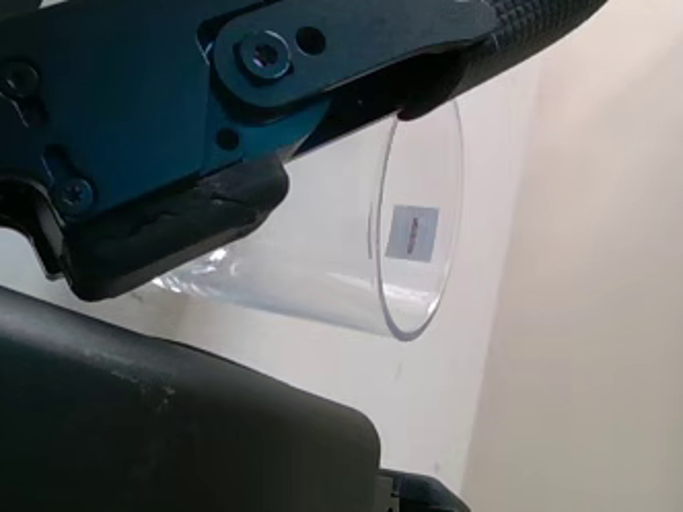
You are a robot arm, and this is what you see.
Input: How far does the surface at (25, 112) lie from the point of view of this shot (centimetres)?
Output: 7.2 cm
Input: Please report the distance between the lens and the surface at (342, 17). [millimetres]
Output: 84 mm
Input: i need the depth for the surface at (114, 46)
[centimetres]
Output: 7.6 cm
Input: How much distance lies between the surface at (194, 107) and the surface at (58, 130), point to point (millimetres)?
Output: 13 mm
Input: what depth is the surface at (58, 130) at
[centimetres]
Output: 7.3 cm
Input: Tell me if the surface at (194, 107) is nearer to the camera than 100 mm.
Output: Yes
